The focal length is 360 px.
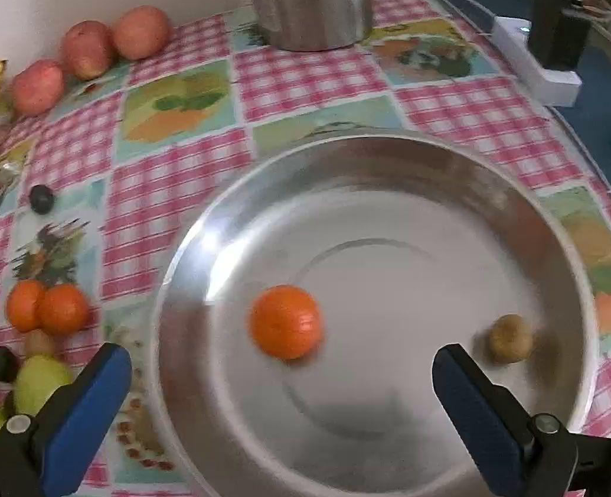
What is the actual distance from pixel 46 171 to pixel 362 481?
1.230 feet

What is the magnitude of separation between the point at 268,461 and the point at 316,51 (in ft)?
1.124

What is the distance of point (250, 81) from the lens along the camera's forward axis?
0.302 meters

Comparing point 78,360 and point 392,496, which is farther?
point 78,360

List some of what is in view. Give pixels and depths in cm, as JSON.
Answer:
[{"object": "bright orange mandarin", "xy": [286, 322], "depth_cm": 16.6}, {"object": "small brown fruit", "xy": [510, 338], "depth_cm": 15.6}]

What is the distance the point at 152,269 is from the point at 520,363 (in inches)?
9.15

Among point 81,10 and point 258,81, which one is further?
point 81,10

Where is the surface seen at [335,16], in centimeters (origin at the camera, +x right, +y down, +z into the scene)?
(3.1, -21.7, 29.1)

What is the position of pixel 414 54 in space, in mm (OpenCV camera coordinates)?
(106, -182, 298)

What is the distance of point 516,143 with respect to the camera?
9.35 inches

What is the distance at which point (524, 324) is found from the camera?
158 mm

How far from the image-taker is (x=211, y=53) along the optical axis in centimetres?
34.3

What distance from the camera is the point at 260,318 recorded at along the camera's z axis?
0.171 meters

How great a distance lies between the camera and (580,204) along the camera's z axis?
20.7cm

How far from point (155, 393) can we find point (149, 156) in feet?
0.658

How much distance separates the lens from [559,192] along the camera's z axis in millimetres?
214

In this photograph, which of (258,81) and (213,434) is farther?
(258,81)

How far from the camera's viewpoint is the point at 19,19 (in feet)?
0.967
